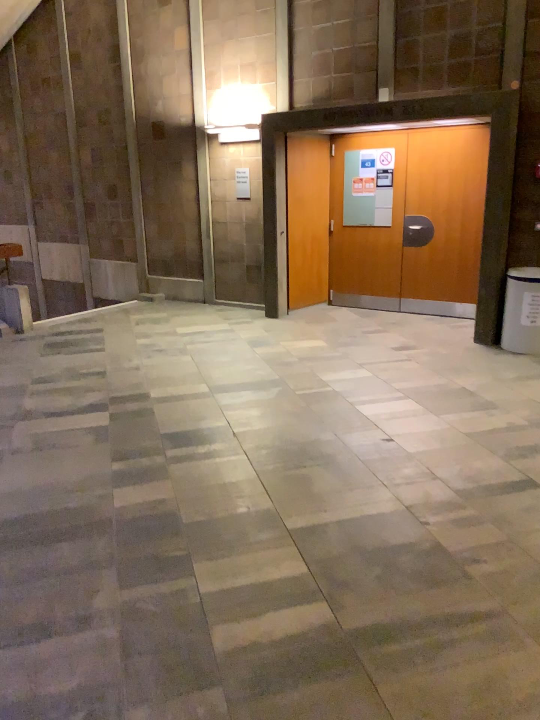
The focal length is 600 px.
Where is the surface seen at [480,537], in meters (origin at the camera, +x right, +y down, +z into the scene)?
(0.92, 0.81, 2.60)

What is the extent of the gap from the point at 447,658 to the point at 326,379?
287 centimetres

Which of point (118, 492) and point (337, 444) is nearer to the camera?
point (118, 492)

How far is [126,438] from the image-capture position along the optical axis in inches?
145

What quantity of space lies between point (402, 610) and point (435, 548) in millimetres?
436

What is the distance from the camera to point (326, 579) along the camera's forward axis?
2.36 meters

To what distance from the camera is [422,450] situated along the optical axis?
347 cm

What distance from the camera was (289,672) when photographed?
1.91m

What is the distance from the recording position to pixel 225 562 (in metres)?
2.46

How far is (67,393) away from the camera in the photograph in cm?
451

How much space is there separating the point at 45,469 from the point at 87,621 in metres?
1.36

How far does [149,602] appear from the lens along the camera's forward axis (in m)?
2.24

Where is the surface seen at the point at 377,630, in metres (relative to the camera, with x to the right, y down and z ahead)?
(0.38, 0.97, 2.08)

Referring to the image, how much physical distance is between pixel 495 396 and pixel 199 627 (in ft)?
9.82

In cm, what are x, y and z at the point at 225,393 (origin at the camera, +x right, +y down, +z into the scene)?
(-32, 31, 440)

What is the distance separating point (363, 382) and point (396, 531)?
2.08m

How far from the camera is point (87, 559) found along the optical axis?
8.20 feet

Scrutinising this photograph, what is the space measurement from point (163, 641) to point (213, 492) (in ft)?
3.34

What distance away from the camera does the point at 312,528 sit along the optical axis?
8.84 ft
